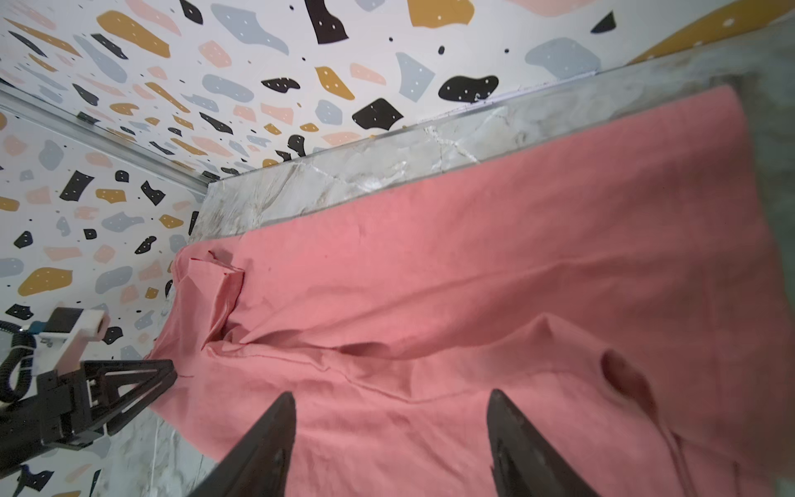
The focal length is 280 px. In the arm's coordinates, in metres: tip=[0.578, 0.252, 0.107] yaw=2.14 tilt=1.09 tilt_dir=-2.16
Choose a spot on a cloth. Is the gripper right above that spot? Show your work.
Cloth: at (473, 280)
Spot straight below the gripper: (480, 402)
Error right in the image ≈ 0.007 m (measured in the arm's xy plane; from this camera angle, the point appears left of the landing spot)
Error up in the image ≈ 0.063 m
Image right, in the arm's axes = (cos(yaw), sin(yaw)) = (cos(2.14), sin(2.14)) = (-0.539, 0.842)
Image up, in the arm's axes = (-sin(yaw), cos(yaw)) = (-0.842, -0.539)
Move = error right × image right + error up × image up = 0.007 × (-0.539, 0.842) + 0.063 × (-0.842, -0.539) = (-0.057, -0.028) m
Target = tip + move = (0.578, 0.252) + (-0.057, -0.028) = (0.521, 0.224) m
Length of the move = √((-0.057)² + (-0.028)²) = 0.064 m
Lined up (within 0.02 m)? 0.064 ≥ 0.02, so no
